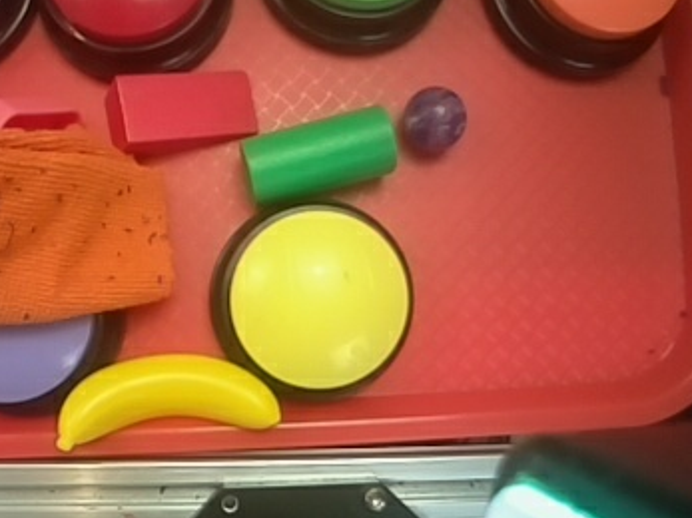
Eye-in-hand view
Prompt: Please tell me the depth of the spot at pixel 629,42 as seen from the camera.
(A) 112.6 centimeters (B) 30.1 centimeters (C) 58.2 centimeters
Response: (B)

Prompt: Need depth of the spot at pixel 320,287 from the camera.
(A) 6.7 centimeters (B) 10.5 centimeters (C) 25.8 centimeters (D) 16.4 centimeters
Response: (C)

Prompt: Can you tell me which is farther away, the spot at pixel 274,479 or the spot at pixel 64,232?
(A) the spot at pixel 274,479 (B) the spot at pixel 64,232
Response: (A)

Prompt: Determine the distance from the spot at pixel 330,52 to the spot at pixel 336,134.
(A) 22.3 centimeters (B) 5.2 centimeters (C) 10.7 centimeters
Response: (B)

